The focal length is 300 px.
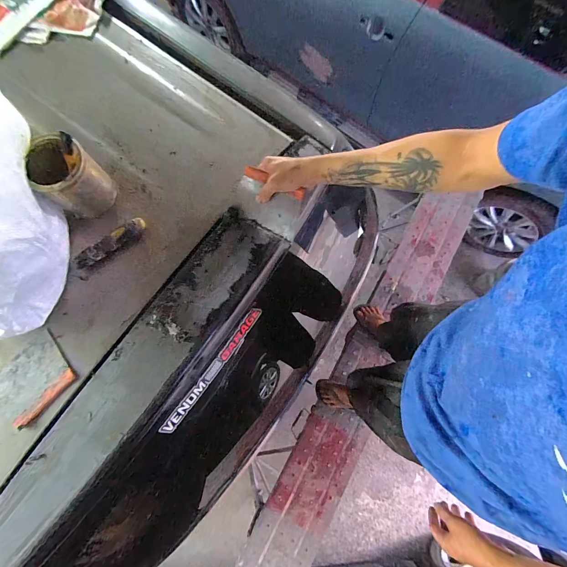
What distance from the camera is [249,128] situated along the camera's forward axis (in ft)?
2.097

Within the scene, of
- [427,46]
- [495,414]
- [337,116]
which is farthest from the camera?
[337,116]

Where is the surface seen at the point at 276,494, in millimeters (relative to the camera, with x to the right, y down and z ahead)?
(-26, 835, 1181)

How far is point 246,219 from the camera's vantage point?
1.890 feet

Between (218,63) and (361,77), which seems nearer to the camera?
(218,63)

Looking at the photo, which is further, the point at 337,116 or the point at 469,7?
the point at 337,116

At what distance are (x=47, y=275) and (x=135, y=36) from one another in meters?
0.589

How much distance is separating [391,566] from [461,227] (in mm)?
1891

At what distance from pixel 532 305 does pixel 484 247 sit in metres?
2.530

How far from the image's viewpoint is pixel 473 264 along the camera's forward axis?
2.364m

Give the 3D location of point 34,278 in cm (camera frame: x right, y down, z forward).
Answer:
(-37.8, -0.7, 45.4)

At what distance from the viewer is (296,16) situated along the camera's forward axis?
1.836 meters

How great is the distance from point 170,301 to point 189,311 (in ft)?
0.136

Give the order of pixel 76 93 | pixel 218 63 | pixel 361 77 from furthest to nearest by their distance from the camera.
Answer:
pixel 361 77 → pixel 218 63 → pixel 76 93

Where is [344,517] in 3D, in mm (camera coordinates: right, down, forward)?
(411, 1567, 2006)

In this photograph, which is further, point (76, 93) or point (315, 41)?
point (315, 41)

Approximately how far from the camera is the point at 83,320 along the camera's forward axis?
0.527m

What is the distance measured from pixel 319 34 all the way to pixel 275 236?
1960 mm

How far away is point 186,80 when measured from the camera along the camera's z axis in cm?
65.7

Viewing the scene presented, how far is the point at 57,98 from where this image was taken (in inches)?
23.85

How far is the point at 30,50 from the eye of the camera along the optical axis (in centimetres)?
63.4

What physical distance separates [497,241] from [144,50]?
101.10 inches

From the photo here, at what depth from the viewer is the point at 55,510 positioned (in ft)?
1.571
